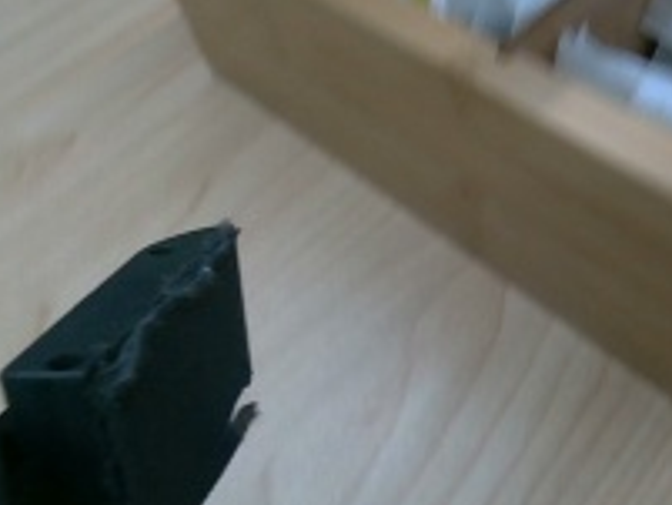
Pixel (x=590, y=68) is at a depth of 15 cm.
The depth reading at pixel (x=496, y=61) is 15 cm.
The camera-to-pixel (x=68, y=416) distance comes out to 7 cm.
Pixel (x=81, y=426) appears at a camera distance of 7 cm.
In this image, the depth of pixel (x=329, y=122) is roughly 24 cm.
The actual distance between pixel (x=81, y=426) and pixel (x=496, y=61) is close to 12 cm.
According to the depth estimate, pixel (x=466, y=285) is 21 cm from the camera.
